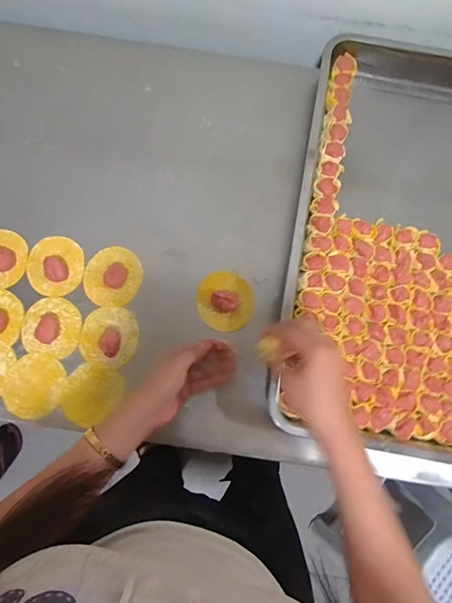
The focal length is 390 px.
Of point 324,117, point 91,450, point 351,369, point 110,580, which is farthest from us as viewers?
point 324,117

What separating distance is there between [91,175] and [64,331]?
25.8 cm

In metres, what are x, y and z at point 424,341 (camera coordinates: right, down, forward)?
(0.267, 0.054, 0.530)

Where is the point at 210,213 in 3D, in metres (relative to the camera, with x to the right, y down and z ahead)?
(-0.023, -0.131, 0.582)

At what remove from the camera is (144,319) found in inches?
21.67

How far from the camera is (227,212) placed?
0.584 m

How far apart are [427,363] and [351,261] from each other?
0.552 feet

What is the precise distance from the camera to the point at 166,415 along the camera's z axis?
0.444m

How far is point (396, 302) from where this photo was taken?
1.769 ft

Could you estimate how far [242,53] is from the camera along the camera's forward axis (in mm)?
674

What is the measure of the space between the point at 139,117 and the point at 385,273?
1.479ft

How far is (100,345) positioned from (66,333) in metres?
0.055

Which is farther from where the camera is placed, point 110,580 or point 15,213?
point 15,213

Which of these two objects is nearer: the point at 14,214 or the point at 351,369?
the point at 351,369

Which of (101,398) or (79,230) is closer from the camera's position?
(101,398)

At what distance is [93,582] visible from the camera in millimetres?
216

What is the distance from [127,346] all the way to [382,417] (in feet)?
1.153

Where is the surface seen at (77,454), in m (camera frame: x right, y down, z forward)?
(-0.146, 0.151, 0.387)

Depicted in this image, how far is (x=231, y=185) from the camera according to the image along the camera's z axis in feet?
1.956

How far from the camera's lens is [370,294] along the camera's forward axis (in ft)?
1.768

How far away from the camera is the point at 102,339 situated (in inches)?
20.99

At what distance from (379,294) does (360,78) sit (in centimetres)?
37.1

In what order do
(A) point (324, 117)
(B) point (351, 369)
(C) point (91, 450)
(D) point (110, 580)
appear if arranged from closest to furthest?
(D) point (110, 580) < (C) point (91, 450) < (B) point (351, 369) < (A) point (324, 117)
